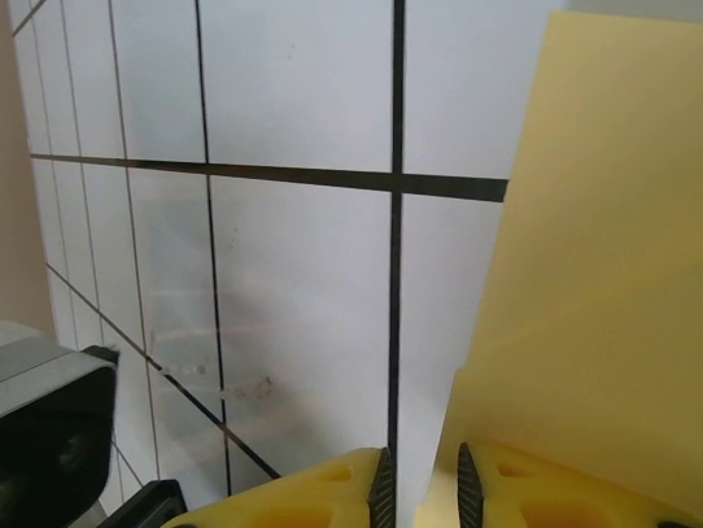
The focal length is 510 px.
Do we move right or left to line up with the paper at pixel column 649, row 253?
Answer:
My answer: right.
